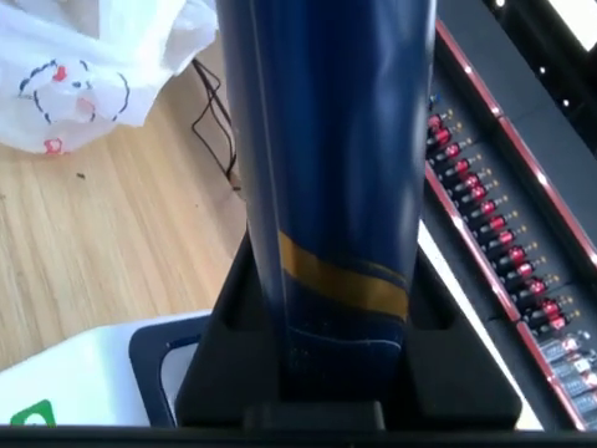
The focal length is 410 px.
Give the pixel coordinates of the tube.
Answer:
(327,149)

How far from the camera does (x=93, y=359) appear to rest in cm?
13.6

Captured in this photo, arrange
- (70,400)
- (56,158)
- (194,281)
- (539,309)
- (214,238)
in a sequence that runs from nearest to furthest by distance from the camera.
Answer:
(70,400) < (56,158) < (194,281) < (214,238) < (539,309)

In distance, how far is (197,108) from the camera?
51.3 centimetres

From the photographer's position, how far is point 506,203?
182.5cm

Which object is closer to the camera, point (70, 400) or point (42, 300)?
point (70, 400)

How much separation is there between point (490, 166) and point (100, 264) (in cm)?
199.1

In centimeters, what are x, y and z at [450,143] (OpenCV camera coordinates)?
(70.5, -37.3, 189.6)

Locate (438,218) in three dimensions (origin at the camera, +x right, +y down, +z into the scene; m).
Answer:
(0.694, -0.026, 2.035)

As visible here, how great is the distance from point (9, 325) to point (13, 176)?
0.085m

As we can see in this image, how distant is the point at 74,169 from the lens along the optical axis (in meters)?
0.257

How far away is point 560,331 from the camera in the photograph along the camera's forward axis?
1698mm

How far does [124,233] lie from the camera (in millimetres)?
270

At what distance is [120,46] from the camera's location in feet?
0.834

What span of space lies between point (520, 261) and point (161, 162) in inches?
71.85

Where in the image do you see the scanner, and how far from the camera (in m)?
(85, 380), 0.134 m

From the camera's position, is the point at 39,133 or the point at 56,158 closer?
the point at 39,133

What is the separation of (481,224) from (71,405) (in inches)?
76.99

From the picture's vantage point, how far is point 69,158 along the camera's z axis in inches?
10.22
